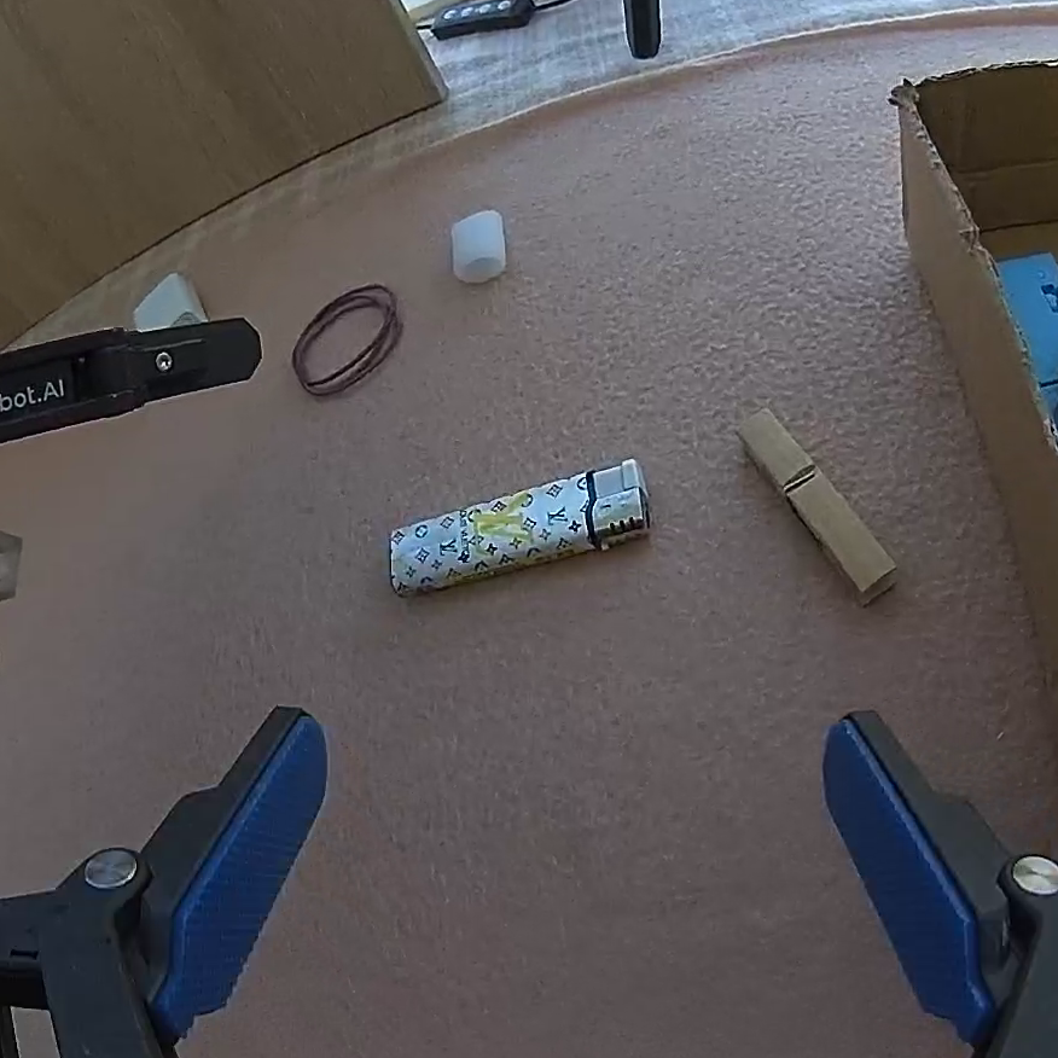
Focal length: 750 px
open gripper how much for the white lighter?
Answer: Approximately 2.2 cm
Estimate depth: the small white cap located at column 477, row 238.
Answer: Approximately 27.6 cm
